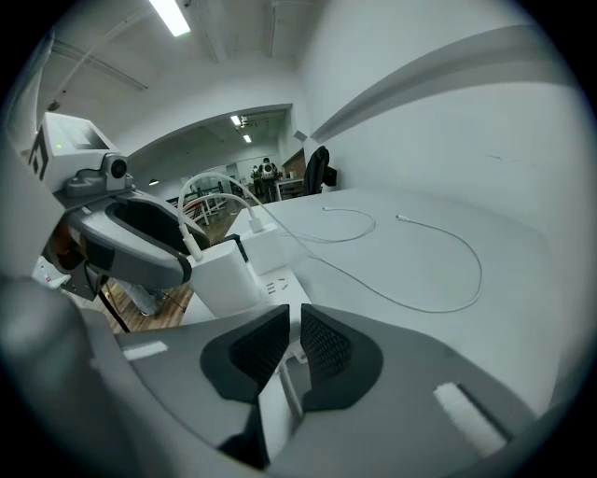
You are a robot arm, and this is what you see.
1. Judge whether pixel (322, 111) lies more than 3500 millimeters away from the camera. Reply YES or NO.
NO
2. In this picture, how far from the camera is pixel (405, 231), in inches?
11.1 inches
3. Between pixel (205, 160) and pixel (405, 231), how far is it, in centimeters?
641.8 centimeters
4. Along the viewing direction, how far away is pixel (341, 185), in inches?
73.3 inches
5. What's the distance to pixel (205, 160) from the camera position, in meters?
4.439 meters
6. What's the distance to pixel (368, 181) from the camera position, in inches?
50.7 inches
